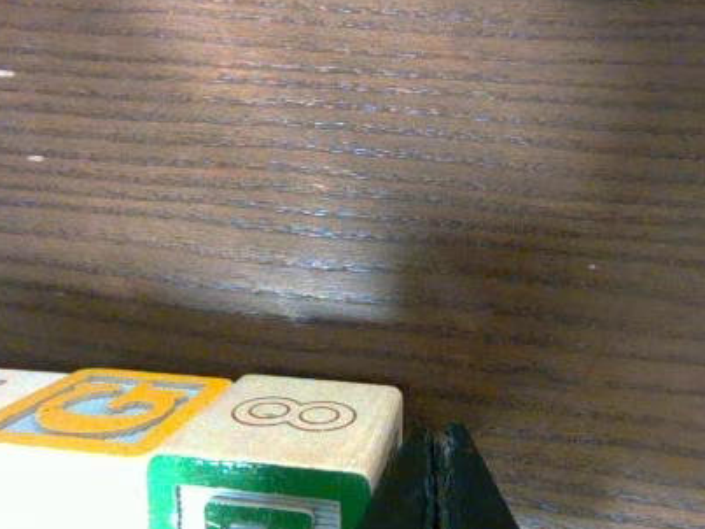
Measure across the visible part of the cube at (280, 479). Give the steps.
Actual size ≈ 3.1 cm
Edges: (149, 479), (378, 479)
Apparent size = 378 - 149 = 229 px
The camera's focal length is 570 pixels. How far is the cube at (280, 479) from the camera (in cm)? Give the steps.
Distance = focal length * actual size / apparent size = 570 * 3.1 / 229 = 7.7 cm
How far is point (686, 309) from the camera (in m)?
0.097
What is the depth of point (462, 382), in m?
0.101
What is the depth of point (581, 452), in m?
0.099
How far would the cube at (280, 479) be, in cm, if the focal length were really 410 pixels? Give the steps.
Distance = focal length * actual size / apparent size = 410 * 3.1 / 229 = 5.6 cm
